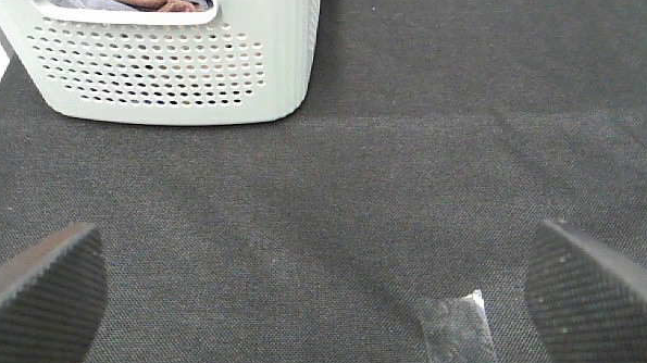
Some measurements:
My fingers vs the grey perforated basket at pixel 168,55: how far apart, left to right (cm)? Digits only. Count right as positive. -10.3
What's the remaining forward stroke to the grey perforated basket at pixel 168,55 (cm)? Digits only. 27.4
